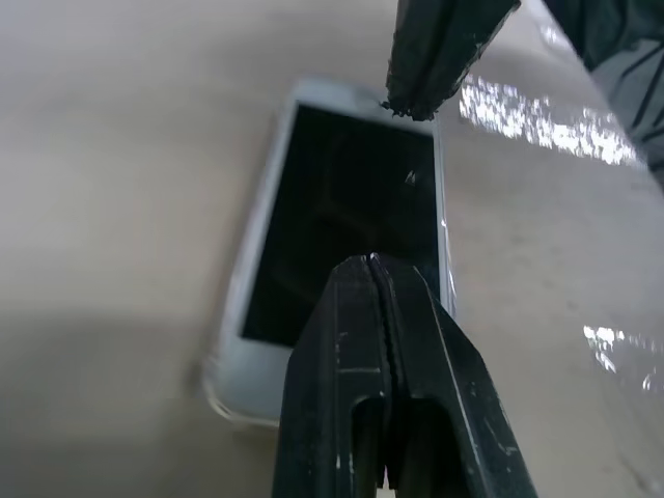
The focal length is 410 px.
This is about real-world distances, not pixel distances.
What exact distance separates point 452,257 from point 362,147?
4.8 centimetres

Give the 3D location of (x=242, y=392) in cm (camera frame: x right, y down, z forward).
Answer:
(-2.0, 3.1, 8.9)

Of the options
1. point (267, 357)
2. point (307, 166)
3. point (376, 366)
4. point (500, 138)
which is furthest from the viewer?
point (500, 138)

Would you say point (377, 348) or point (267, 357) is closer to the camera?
point (377, 348)

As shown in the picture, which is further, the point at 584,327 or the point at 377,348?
the point at 584,327

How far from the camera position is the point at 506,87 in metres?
0.198

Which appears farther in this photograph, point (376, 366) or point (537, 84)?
point (537, 84)

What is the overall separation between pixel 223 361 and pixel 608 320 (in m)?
0.114

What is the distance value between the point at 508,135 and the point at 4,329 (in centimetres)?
18.2

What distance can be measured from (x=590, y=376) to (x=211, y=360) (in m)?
0.101

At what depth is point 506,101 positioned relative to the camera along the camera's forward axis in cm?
19.0

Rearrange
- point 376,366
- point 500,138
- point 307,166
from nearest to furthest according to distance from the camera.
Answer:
point 376,366 → point 307,166 → point 500,138

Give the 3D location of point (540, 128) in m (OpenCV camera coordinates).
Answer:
(0.094, -0.055, 0.183)

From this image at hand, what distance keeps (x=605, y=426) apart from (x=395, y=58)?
0.109m

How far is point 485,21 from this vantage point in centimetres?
9.0

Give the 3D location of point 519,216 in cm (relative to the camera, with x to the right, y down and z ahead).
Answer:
(6.6, -1.2, 14.3)

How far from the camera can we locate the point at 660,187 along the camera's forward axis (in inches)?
6.79

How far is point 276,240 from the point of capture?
113 millimetres

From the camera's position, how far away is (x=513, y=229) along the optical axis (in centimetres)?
13.8

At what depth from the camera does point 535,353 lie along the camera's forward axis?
112 millimetres

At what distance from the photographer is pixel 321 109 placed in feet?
0.478

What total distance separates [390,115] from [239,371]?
107 millimetres

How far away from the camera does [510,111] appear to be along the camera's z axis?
18.6cm
